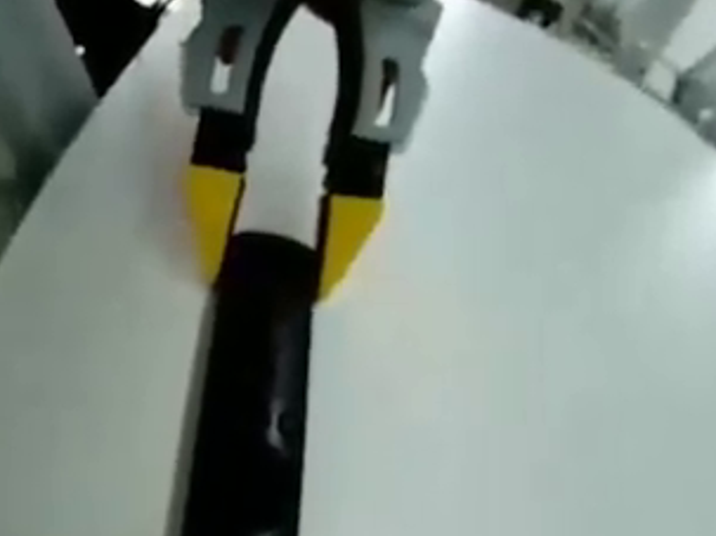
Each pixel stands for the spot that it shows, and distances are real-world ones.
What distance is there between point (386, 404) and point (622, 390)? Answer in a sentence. Point (622, 390) lies at a distance from point (386, 404) of about 15.4 cm.
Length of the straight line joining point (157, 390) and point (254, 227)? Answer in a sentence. The Euclidean distance from point (157, 390) to point (254, 227) measures 9.2 cm.
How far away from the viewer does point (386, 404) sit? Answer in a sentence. Relative to the camera, point (386, 404) sits at a depth of 19.5 cm.
